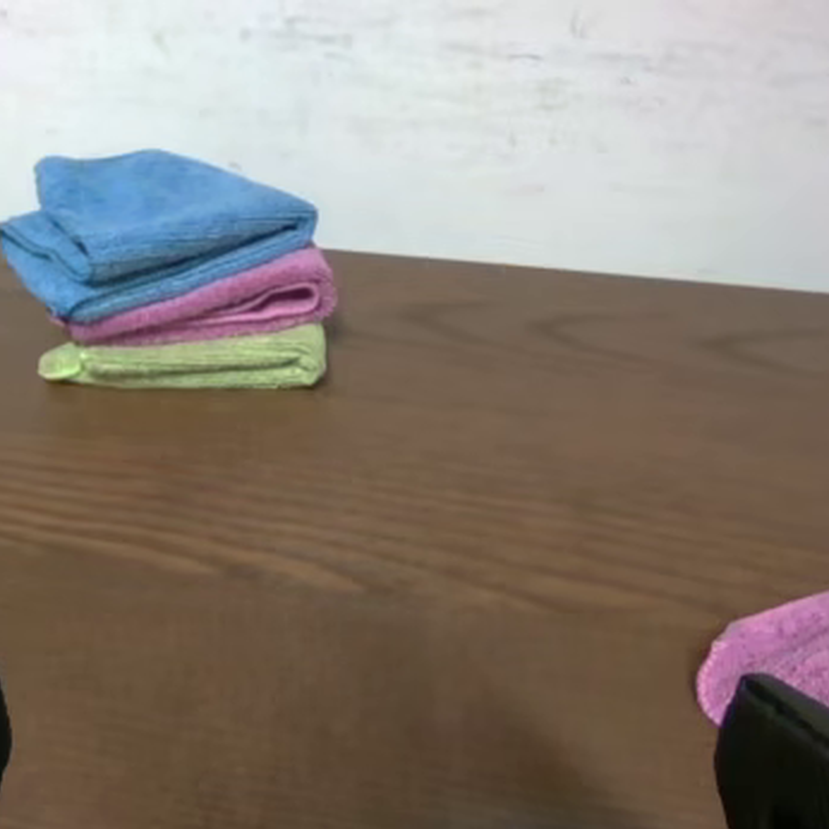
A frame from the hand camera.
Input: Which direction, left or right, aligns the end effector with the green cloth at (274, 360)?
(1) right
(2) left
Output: 2
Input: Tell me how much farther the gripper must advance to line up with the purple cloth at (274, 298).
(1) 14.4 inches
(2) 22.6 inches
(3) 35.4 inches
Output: 1
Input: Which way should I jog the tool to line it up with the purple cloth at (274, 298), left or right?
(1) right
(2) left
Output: 2
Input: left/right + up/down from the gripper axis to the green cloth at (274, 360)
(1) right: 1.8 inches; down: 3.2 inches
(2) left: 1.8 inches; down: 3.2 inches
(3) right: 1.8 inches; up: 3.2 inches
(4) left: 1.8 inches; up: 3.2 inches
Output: 2
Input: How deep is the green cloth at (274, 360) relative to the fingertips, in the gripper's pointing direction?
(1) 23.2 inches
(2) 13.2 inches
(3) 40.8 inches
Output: 2
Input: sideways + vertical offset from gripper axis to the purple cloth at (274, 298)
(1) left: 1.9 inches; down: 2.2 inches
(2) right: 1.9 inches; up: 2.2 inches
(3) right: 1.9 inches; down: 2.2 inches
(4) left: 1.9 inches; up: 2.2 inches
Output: 1
